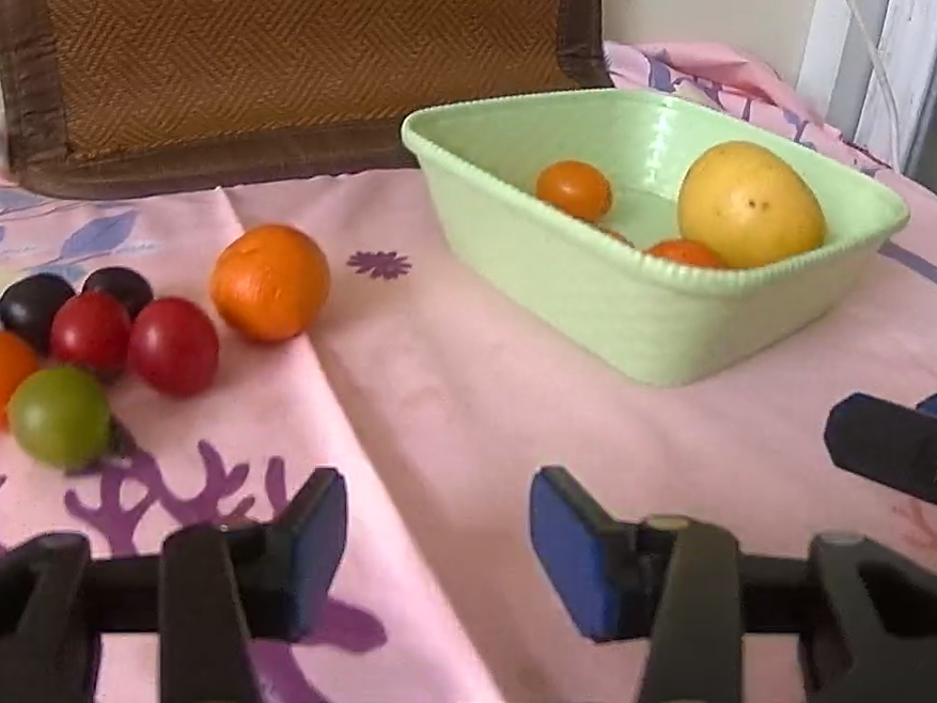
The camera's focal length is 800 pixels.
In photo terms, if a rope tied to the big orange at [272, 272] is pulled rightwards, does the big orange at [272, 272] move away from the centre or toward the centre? toward the centre
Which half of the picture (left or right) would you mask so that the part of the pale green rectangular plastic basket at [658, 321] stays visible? left
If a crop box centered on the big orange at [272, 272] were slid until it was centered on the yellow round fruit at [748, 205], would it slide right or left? right
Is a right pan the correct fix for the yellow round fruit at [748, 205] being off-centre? yes
